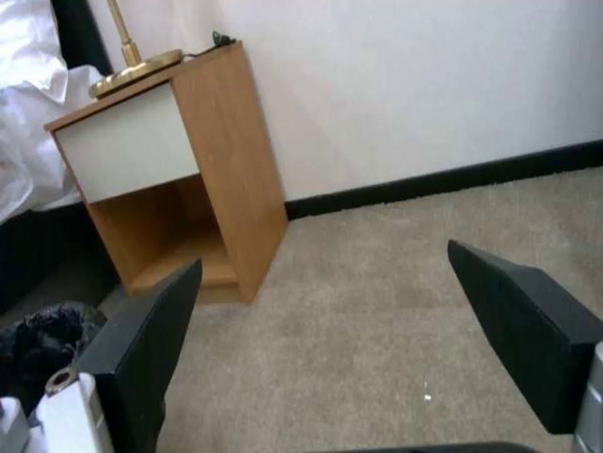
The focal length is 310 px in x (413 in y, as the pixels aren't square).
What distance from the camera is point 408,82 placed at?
0.774 metres

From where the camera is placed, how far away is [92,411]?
66 mm

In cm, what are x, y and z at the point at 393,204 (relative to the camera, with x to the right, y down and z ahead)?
(26.6, -4.0, 88.8)

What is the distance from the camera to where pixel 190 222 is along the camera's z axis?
110.1cm

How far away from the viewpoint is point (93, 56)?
0.968 meters

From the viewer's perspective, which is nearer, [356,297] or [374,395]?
[374,395]

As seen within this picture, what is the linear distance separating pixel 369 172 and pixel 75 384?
87.4cm

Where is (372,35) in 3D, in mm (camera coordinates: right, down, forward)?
(177, -345, 758)

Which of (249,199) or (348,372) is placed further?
(249,199)

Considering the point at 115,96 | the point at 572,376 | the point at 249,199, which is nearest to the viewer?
the point at 572,376

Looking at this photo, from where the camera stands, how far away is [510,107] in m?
0.732

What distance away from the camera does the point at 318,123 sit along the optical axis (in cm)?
88.2

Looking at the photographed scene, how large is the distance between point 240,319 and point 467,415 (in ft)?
1.590

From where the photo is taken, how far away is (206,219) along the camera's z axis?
1080 mm

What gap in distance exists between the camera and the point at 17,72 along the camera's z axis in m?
0.797

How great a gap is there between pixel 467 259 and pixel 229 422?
0.526m

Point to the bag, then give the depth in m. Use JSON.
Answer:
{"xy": [38, 340], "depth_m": 0.423}

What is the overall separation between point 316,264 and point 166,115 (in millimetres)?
429
